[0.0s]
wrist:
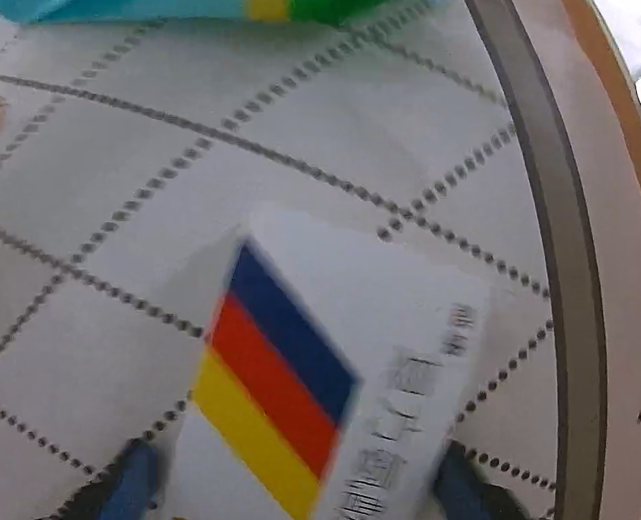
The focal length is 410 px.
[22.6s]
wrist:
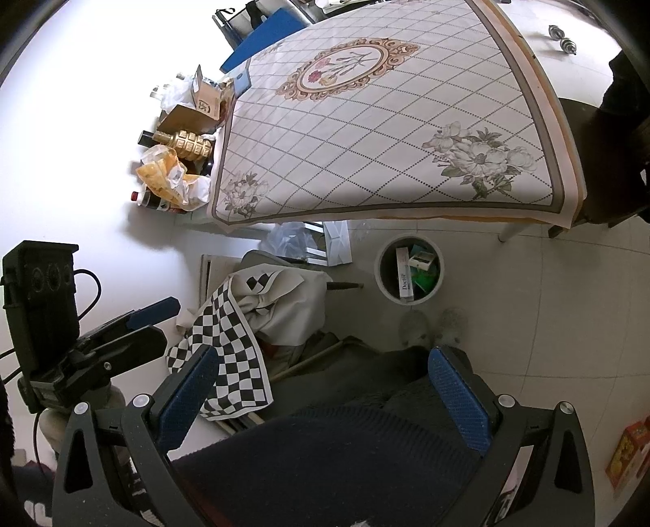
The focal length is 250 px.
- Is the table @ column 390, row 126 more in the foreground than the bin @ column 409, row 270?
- yes
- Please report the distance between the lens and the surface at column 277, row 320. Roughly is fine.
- around 85 centimetres
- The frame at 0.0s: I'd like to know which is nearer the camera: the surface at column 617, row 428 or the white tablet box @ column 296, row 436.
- the white tablet box @ column 296, row 436
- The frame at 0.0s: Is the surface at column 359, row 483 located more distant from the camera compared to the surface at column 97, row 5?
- no
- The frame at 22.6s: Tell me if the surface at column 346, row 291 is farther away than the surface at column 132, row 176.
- yes
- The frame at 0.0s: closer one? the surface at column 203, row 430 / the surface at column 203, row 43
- the surface at column 203, row 430
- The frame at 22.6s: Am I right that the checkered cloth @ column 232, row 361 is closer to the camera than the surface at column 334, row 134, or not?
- no
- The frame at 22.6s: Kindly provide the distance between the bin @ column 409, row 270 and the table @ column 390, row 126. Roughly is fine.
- around 54 centimetres
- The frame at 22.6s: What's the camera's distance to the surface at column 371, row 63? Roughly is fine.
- around 42 centimetres
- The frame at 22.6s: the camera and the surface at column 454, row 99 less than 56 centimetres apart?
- yes
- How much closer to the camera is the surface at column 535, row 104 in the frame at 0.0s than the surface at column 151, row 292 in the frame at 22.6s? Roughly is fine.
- 65 centimetres
